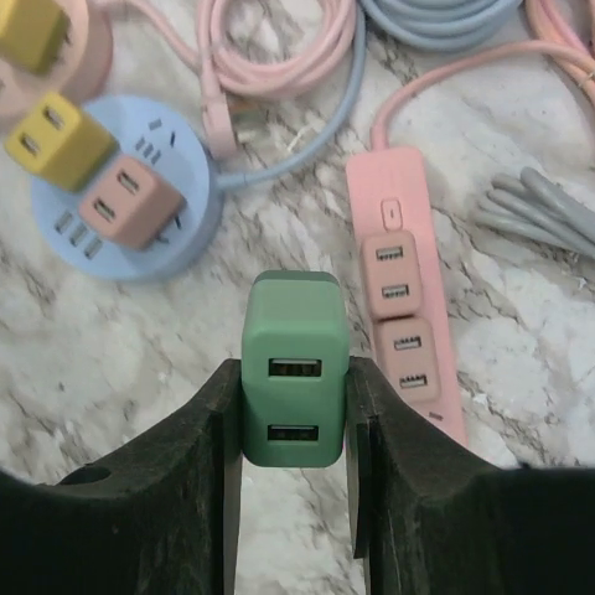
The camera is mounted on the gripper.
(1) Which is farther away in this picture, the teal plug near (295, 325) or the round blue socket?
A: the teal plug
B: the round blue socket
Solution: B
